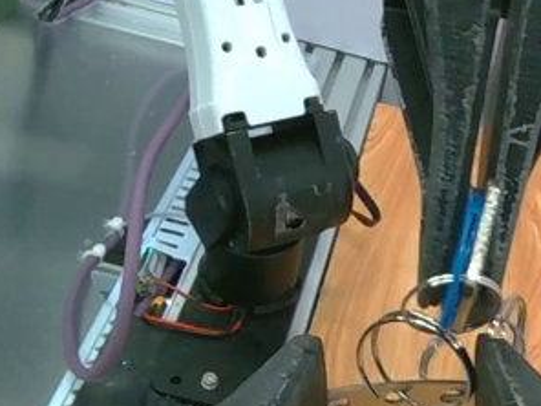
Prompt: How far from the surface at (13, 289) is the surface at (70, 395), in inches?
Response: 3.6

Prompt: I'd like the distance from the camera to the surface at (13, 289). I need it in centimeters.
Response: 53.3

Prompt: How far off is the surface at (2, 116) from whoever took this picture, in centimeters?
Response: 65.4

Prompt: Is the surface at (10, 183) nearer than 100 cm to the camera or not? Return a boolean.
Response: True

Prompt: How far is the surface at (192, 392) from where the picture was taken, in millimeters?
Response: 481

